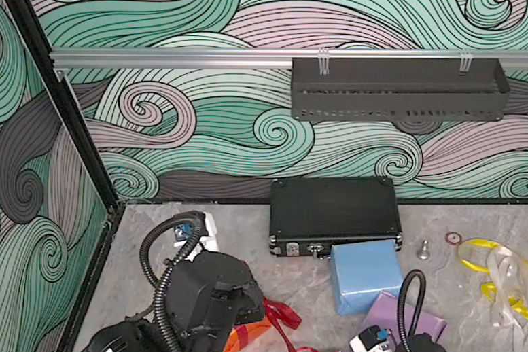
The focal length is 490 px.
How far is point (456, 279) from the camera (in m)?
1.092
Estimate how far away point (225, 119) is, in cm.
111.4
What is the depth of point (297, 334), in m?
0.998
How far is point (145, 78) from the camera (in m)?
1.027
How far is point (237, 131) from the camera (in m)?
1.131
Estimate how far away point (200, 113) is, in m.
1.095
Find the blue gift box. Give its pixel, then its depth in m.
(365, 271), 1.009 m
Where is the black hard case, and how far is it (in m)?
(312, 215), 1.143 m
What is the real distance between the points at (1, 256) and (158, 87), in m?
0.450
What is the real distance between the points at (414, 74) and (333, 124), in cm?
21.4
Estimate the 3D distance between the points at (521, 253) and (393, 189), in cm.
32.9
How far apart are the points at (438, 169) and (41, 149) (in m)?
0.875
